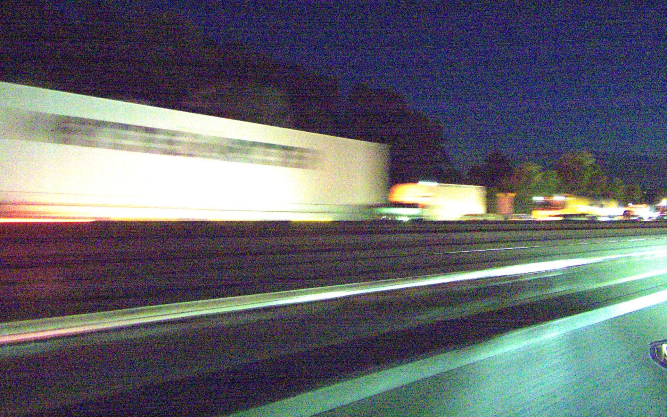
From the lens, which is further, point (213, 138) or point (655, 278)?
point (213, 138)

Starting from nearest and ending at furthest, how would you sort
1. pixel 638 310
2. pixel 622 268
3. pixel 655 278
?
1. pixel 638 310
2. pixel 655 278
3. pixel 622 268

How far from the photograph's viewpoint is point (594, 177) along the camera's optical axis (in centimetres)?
6362

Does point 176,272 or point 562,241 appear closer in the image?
point 176,272

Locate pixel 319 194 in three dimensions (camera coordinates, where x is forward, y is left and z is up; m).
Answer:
(12.38, 0.59, 0.58)

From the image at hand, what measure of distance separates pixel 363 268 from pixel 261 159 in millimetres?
7622

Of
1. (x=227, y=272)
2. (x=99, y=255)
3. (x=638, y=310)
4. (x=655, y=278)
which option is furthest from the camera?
(x=655, y=278)

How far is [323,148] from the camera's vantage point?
12482mm

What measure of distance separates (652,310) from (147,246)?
7313mm

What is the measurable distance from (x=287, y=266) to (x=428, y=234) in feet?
7.65

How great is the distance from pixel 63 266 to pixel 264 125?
29.4 ft

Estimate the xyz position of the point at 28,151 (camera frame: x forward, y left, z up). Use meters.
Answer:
(8.27, 7.43, 1.39)

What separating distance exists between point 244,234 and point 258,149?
7.79 meters

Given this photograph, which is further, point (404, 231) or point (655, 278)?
point (655, 278)

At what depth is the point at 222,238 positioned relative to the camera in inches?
142

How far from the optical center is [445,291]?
568 centimetres

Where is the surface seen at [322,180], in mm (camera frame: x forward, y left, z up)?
(12419, 489, 1071)

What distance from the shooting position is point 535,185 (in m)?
53.2

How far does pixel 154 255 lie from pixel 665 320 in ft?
22.6

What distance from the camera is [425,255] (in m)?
5.14

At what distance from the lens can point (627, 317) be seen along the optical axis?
5.09m

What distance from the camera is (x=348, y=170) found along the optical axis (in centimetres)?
1305

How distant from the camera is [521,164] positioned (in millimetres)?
54996
